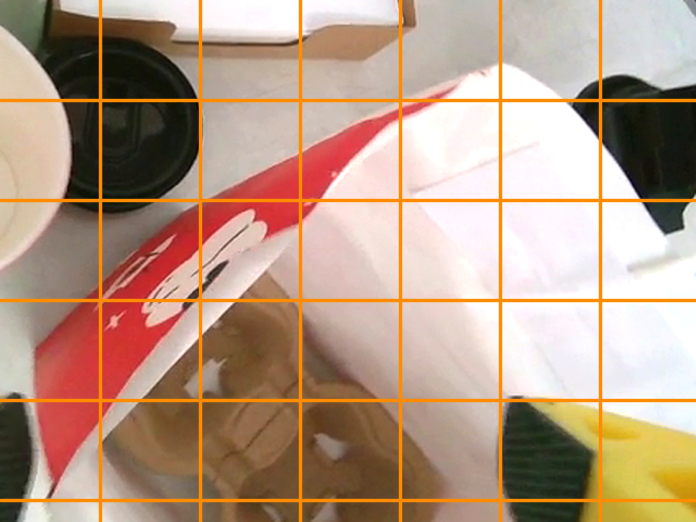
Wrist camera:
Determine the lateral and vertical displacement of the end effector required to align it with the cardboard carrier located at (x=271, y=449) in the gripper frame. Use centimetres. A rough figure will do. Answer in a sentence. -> Pointing the fingers straight at the cardboard carrier located at (x=271, y=449) calls for a shift of 0 centimeters right and 19 centimeters down.
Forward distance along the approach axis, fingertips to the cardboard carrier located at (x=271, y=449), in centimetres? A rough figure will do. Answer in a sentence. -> To be level with the cardboard carrier located at (x=271, y=449), the gripper must still advance 17 centimeters.
